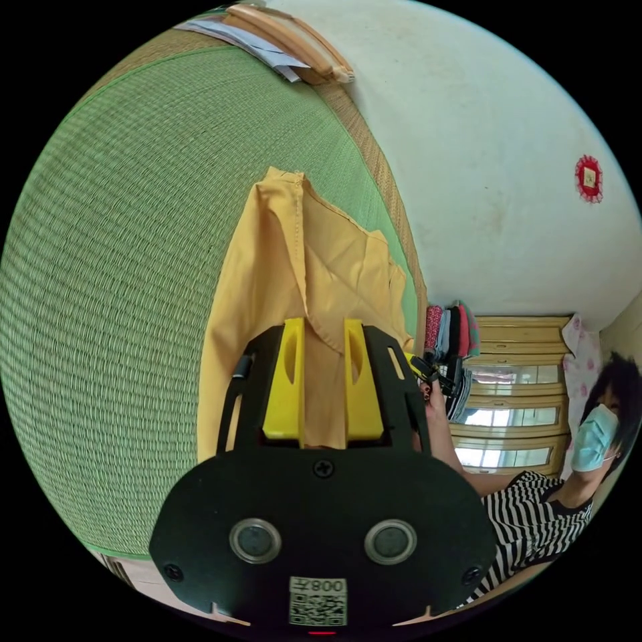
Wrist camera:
Operator: Estimate how far from the lens point (x=182, y=331) is.
Robot: Looks like 3.7 inches.
Operator: How far back from the lens is point (x=342, y=275)?
Robot: I'd say 8.9 inches.
Operator: Guess how far point (x=450, y=217) is from the lens.
Robot: It's roughly 24.4 inches from the lens.
Operator: Farther one, point (x=491, y=332) or point (x=217, y=265)?
Robot: point (x=491, y=332)
Operator: Which object has the greater depth, point (x=410, y=325) or point (x=462, y=279)?
Robot: Point (x=462, y=279).
